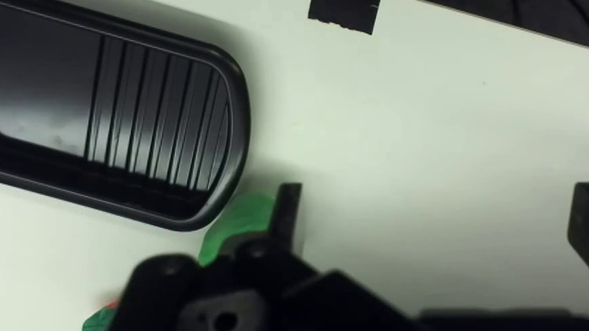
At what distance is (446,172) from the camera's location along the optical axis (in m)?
0.39

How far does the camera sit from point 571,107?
14.17 inches

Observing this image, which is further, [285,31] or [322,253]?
[322,253]

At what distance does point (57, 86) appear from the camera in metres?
0.42

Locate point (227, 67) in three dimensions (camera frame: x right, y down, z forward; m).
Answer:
(-0.048, -0.072, 0.366)

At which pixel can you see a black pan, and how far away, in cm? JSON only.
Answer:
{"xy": [99, 101], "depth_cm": 41.5}

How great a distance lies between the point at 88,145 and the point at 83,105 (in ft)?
0.11

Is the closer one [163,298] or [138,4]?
[163,298]

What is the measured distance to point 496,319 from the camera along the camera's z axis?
94 millimetres

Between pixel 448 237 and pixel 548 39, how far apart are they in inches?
6.94

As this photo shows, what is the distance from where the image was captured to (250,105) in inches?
15.67

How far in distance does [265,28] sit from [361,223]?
0.585 feet

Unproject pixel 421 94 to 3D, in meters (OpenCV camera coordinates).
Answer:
(0.098, -0.055, 0.374)

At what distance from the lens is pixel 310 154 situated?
1.329ft

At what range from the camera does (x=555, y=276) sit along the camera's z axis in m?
0.41

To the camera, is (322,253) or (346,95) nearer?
(346,95)

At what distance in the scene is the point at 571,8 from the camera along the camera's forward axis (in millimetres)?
1040

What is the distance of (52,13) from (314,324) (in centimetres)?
35.8
